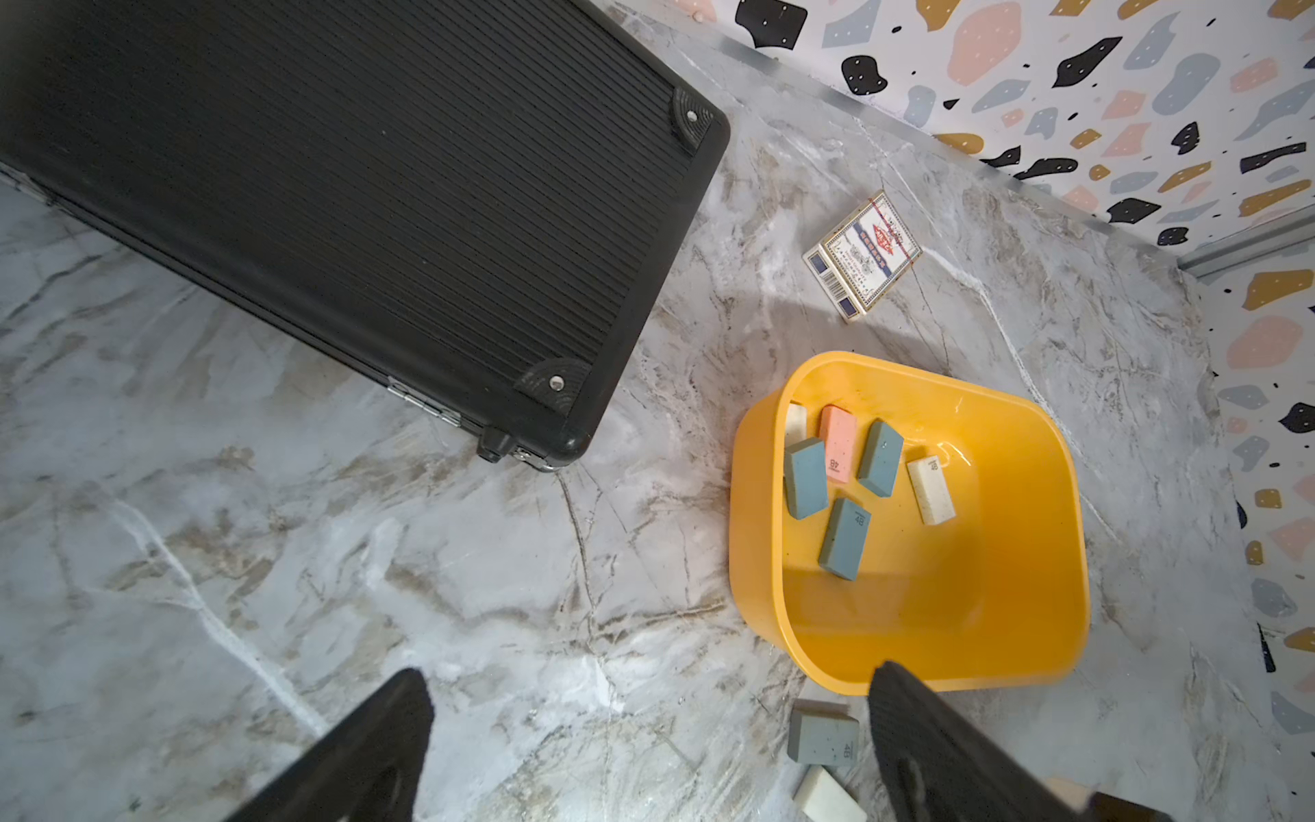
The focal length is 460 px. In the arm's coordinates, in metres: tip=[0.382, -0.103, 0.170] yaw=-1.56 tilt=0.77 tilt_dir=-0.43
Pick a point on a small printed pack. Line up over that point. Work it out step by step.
Small printed pack: at (864, 252)
Where the gripper would land: (534, 595)
Error right in the image ≈ 0.222 m
Error up in the image ≈ 0.215 m
Image right, in the arm's axes = (cos(yaw), sin(yaw)) = (cos(-1.56), sin(-1.56)) = (0.011, -1.000)
Image up, in the arm's axes = (-sin(yaw), cos(yaw)) = (1.000, 0.011)
Move = error right * image right + error up * image up = 0.222 * (0.011, -1.000) + 0.215 * (1.000, 0.011) = (0.217, -0.220) m
New position = tip + move = (0.382, -0.103) + (0.217, -0.220) = (0.599, -0.323) m
Length of the move = sqrt(0.217^2 + (-0.220)^2) = 0.309 m
Lined up before the move (within 0.02 m)? 0.309 >= 0.02, so no
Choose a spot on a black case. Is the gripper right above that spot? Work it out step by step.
Black case: at (355, 214)
Where the gripper would land: (534, 595)
Error right in the image ≈ -0.083 m
Error up in the image ≈ 0.144 m
Image right, in the arm's axes = (cos(yaw), sin(yaw)) = (cos(-1.56), sin(-1.56)) = (0.011, -1.000)
Image up, in the arm's axes = (-sin(yaw), cos(yaw)) = (1.000, 0.011)
Move = error right * image right + error up * image up = -0.083 * (0.011, -1.000) + 0.144 * (1.000, 0.011) = (0.143, 0.085) m
New position = tip + move = (0.382, -0.103) + (0.143, 0.085) = (0.525, -0.018) m
Length of the move = sqrt(0.143^2 + 0.085^2) = 0.166 m
Lined up (within 0.02 m)? 0.166 >= 0.02, so no
